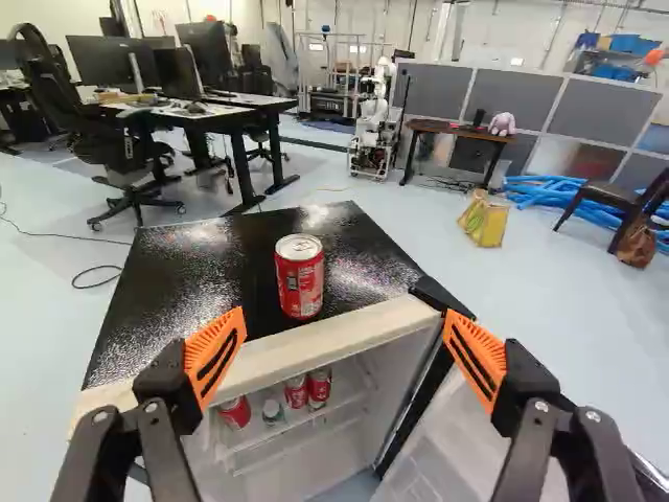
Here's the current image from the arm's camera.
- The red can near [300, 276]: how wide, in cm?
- Approximately 5.6 centimeters.
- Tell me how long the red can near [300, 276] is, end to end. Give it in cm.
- Approximately 11.3 centimeters.
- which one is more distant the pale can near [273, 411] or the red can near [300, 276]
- The pale can.
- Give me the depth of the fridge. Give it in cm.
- Approximately 43.5 centimeters.
